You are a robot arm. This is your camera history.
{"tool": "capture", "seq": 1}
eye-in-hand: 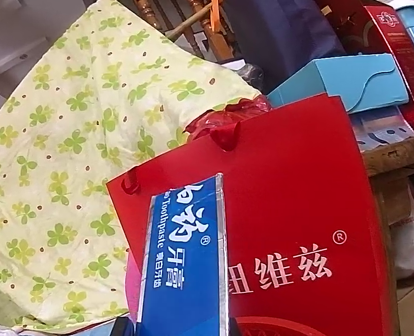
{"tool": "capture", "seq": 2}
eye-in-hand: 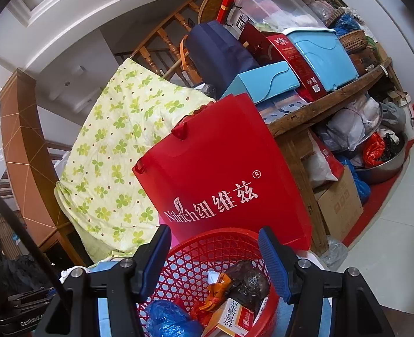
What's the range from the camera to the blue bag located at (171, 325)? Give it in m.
0.159 m
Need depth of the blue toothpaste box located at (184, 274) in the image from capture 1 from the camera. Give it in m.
0.113 m
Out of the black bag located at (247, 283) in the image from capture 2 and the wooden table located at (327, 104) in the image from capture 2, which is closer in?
the black bag
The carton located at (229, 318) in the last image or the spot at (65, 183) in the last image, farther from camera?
the spot at (65, 183) in the last image
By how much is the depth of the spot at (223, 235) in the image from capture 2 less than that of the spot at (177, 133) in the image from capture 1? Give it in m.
0.511 m
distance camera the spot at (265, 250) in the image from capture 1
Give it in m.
0.299 m
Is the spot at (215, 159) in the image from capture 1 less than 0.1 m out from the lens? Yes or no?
no
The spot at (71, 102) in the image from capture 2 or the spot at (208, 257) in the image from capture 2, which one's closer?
the spot at (208, 257) in the image from capture 2
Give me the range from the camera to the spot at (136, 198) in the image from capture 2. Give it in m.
1.172 m
